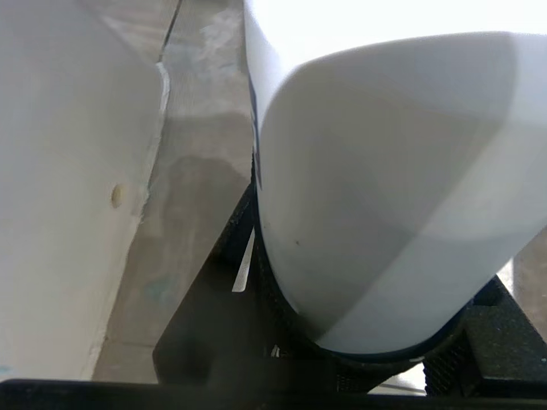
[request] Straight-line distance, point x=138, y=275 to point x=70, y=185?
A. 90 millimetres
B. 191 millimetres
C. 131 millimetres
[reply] A
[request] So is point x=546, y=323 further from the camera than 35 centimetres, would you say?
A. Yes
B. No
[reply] B
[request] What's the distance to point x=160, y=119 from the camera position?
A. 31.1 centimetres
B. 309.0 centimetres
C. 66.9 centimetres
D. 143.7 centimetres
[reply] A
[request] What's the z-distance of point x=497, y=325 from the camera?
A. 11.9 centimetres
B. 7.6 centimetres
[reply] B
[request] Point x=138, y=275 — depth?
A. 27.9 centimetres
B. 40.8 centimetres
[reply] A
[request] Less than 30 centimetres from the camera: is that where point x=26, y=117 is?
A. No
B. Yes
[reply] B
